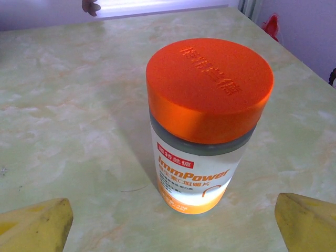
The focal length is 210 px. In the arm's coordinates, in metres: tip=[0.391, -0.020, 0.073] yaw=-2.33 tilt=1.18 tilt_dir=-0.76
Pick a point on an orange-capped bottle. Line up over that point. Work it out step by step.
Orange-capped bottle: pixel (204, 120)
Spot straight below the gripper: (173, 241)
Error right in the picture: about 0.012 m
Error up in the picture: about 0.012 m
Picture right, in the arm's axes = (cos(yaw), sin(yaw)) = (cos(-2.33), sin(-2.33)) = (-0.688, -0.725)
Picture up, in the arm's axes = (-sin(yaw), cos(yaw)) = (0.725, -0.688)
Move = error right * picture right + error up * picture up = 0.012 * (-0.688, -0.725) + 0.012 * (0.725, -0.688) = (0.000, -0.017) m
Target = tip + move = (0.391, -0.020) + (0.000, -0.017) = (0.391, -0.037) m
Distance to move = sqrt(0.000^2 + (-0.017)^2) = 0.017 m
Lined up already (within 0.02 m)? 0.017 < 0.02, so yes
